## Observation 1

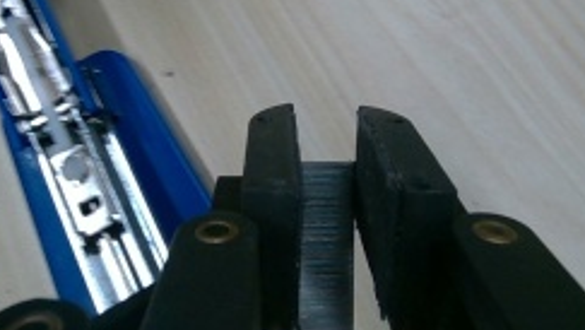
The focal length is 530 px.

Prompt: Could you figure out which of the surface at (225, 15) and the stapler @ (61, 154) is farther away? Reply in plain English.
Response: Probably the surface at (225, 15).

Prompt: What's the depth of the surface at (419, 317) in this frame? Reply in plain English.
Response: 8.1 centimetres.

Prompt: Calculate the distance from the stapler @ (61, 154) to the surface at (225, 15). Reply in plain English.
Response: The distance is about 7.6 centimetres.

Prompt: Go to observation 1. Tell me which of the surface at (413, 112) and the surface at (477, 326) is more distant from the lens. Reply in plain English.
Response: The more distant is the surface at (413, 112).

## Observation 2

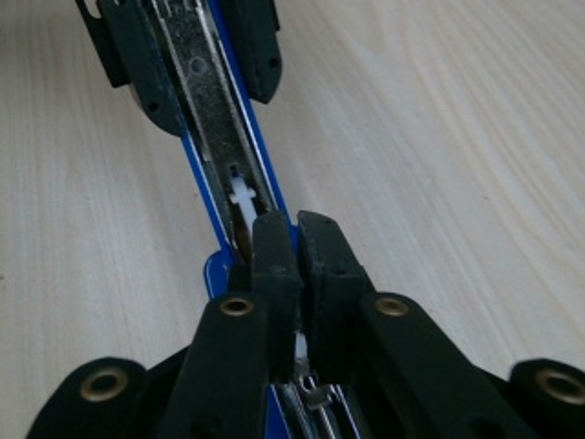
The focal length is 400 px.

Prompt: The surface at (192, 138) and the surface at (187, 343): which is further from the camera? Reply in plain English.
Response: The farther one is the surface at (187, 343).

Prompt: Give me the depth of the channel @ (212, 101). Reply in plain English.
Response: Estimated at 11.5 centimetres.

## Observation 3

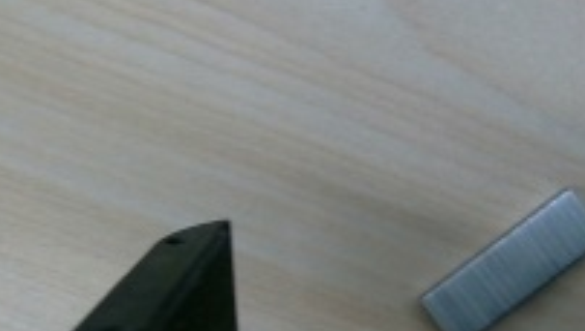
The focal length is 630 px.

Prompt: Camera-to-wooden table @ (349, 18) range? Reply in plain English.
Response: I'd estimate 13.8 centimetres.

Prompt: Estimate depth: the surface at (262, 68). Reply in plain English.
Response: 14.0 centimetres, roughly.

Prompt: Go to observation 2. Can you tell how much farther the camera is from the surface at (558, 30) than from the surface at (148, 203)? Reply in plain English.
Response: 5.1 centimetres.

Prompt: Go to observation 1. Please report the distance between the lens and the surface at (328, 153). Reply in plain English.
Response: Around 17.3 centimetres.

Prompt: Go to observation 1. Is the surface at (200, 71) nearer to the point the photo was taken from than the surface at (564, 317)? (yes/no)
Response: No.

